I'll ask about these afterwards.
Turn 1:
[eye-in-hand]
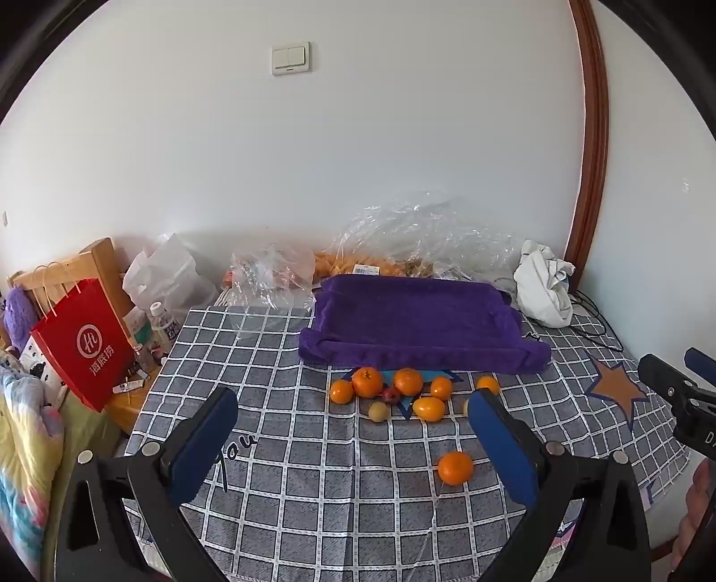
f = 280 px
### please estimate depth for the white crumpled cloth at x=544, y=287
46.2 cm

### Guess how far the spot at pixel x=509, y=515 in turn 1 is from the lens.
20.5 cm

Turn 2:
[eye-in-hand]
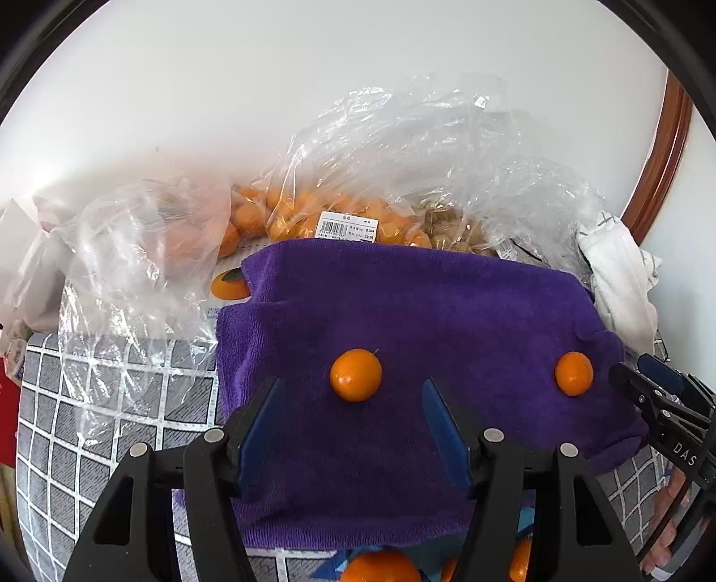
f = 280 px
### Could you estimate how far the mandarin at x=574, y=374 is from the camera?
17.4 cm

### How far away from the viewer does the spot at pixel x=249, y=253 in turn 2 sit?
26.1 cm

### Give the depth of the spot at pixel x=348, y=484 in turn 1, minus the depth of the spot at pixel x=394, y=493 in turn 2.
11.9 cm

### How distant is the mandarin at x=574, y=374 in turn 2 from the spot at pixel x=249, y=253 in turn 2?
32.6 cm

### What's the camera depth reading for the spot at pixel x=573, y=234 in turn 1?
60.4 cm

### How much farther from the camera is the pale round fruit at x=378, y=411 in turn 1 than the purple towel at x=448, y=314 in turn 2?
9.4 cm

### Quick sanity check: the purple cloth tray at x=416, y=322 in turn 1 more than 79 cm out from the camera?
no

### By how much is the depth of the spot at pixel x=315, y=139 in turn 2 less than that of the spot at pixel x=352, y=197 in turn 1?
36.7 cm

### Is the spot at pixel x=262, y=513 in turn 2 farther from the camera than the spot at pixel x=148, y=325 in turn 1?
no

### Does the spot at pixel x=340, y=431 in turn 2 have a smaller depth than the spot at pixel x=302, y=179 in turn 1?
yes

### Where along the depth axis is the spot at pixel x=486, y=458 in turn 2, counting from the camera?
6.5 cm

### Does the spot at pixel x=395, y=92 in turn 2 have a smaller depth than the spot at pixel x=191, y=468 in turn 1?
no

